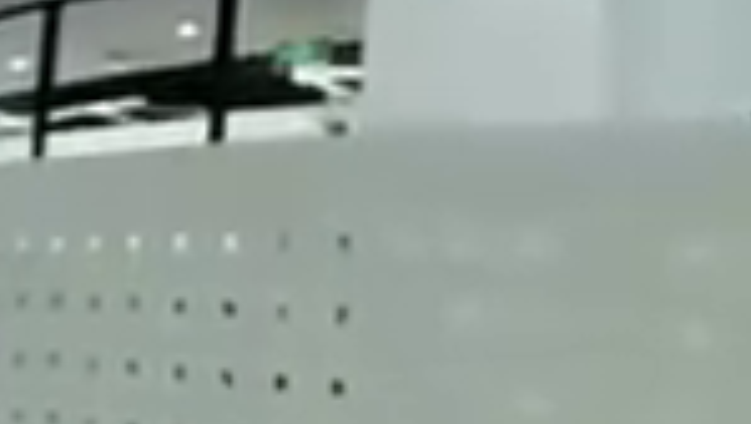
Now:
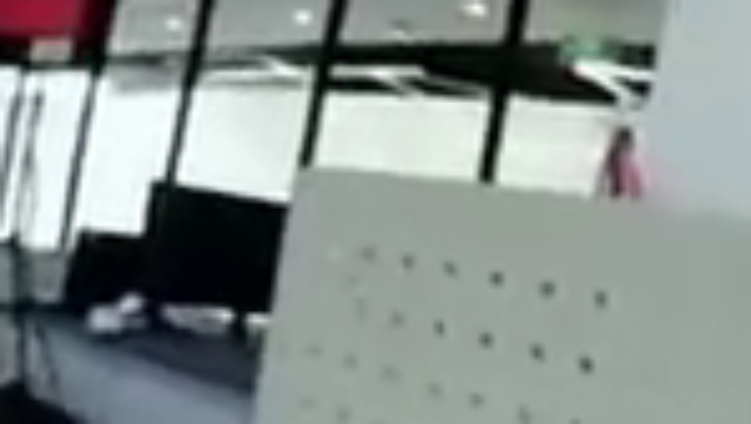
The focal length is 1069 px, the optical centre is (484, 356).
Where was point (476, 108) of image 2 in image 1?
[195, 129]
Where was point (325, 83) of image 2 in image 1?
[44, 126]
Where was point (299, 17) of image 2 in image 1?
[14, 64]
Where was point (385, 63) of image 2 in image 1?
[103, 98]
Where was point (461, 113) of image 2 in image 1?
[180, 135]
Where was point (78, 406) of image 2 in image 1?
out of view
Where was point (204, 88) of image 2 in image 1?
out of view
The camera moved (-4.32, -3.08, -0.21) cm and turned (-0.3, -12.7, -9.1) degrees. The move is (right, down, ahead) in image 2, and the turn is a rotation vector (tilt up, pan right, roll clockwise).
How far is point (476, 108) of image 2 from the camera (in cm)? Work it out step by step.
Same point in image 1: (195, 129)
Lens distortion: too large to triangulate
Depth by eye ≈ 419.5 cm
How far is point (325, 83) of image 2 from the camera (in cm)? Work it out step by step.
Same point in image 1: (44, 126)
Lens distortion: too large to triangulate
Depth by eye ≈ 477.3 cm
